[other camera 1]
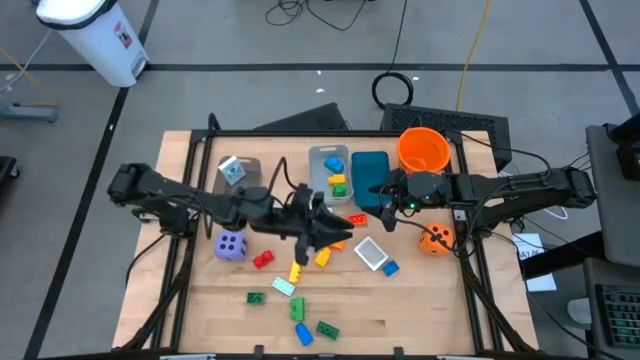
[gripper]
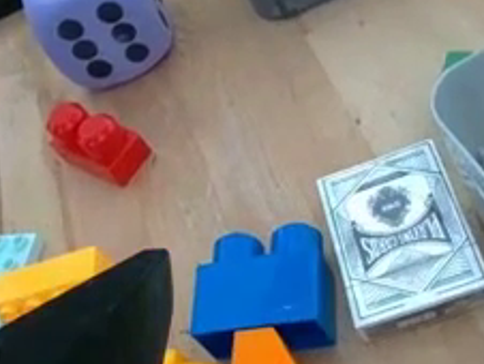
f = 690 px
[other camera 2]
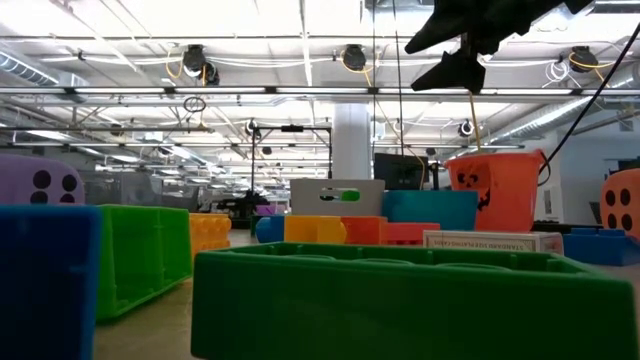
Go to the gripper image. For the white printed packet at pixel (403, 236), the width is 64mm.
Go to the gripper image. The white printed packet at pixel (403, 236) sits 336mm from the camera.
